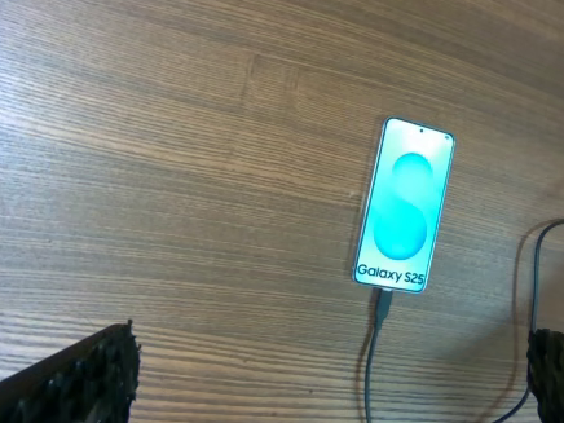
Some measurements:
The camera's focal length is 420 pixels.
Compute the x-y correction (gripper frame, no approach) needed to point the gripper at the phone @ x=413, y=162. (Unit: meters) 0.063 to the right and 0.059 down
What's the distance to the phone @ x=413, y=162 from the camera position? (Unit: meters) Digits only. 0.369
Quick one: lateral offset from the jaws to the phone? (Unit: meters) 0.063 to the right
